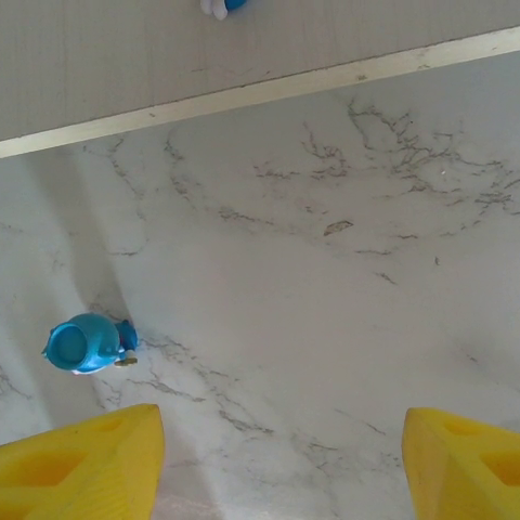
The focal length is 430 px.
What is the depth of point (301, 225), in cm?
21.3
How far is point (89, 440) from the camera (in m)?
0.07
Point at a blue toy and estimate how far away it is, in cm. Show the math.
Location: (89, 343)
Edge pixels: (48, 343), (137, 343)
Apparent size = 137 - 48 = 89 px
Actual size ≈ 4.3 cm
Distance = focal length * actual size / apparent size = 430 * 4.3 / 89 = 20.8 cm
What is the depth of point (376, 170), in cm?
20.5
